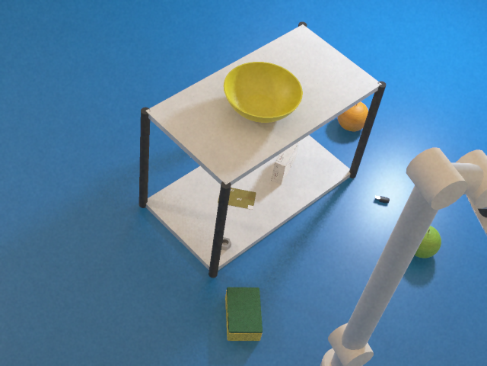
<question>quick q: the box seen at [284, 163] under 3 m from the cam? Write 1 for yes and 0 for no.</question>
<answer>1</answer>
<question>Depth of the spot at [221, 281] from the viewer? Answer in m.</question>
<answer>1.84 m</answer>
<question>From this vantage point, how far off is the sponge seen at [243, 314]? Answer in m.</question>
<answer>1.75 m</answer>
